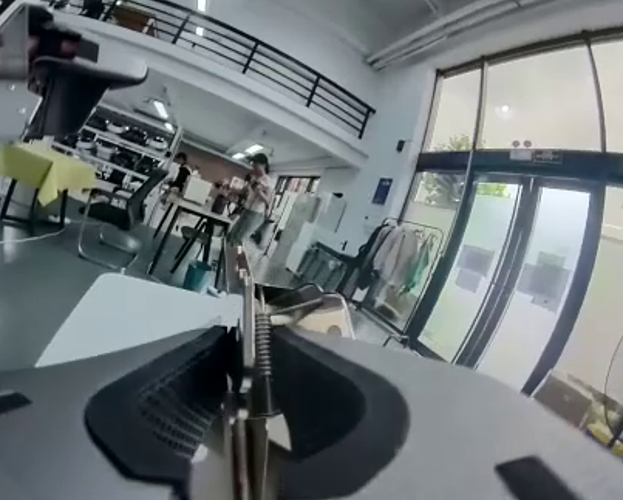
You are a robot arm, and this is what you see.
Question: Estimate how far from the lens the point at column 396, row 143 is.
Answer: approx. 375 centimetres

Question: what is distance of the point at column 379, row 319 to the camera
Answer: approx. 358 centimetres

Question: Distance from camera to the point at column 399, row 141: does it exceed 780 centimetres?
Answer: no

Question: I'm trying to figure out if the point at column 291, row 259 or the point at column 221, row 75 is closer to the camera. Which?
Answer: the point at column 221, row 75

